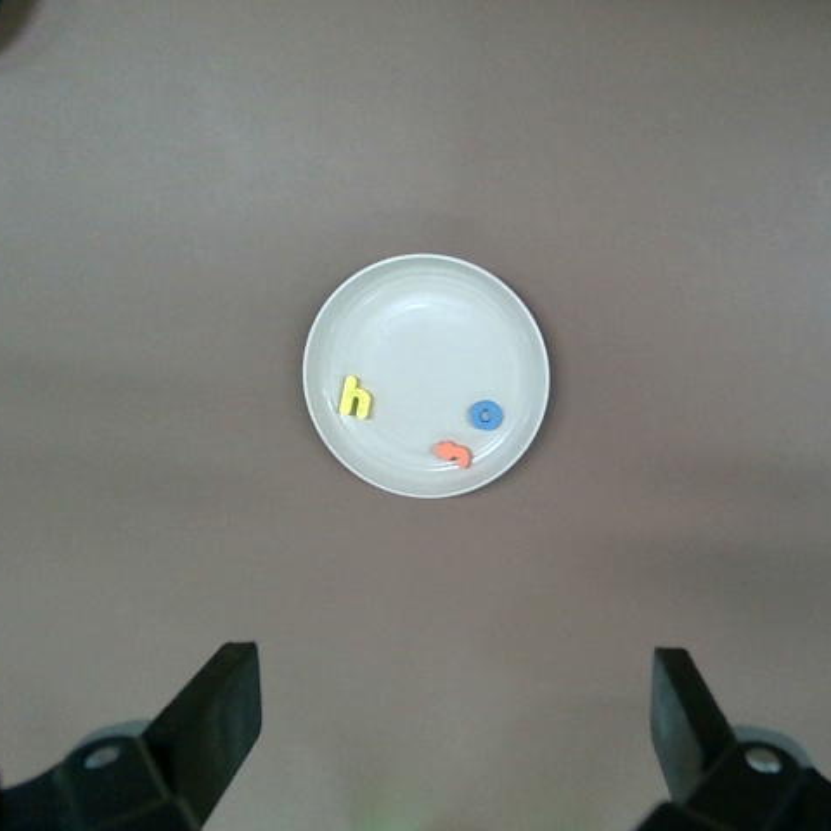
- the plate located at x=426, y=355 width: 20 centimetres
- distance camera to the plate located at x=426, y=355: 56 centimetres
